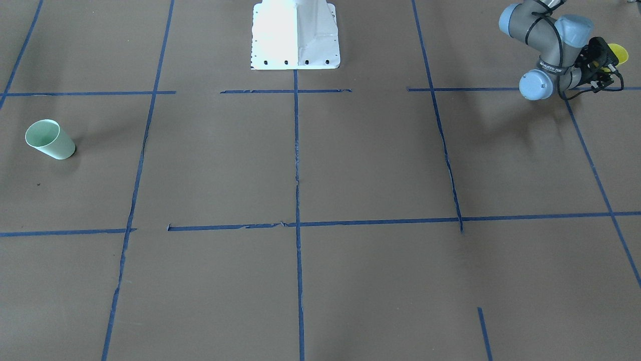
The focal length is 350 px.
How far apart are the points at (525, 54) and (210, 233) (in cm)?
108.6
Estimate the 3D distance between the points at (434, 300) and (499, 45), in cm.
84.2
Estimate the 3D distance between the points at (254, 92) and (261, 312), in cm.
59.0
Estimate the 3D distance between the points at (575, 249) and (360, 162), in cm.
56.2
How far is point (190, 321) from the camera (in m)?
0.741
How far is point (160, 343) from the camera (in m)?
0.720
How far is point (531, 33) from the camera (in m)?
0.837
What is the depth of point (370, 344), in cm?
73.2
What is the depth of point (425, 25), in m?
1.126
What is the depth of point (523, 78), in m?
0.863
